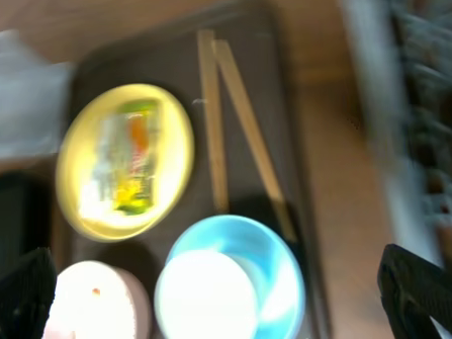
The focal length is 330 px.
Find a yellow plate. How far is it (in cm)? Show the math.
Location: (108, 227)
Opposite edges: (99, 239), (150, 85)
Size in pixels = sqrt((150 - 99)^2 + (239 - 85)^2) = 162 px
Real size: about 18.7 cm
Depth = focal length * real size / size in pixels = 330 * 18.7 / 162 = 38.1 cm
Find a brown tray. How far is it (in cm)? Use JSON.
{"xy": [151, 59], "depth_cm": 42.5}
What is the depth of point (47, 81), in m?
0.49
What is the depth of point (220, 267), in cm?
23.7
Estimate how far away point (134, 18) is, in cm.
46.0
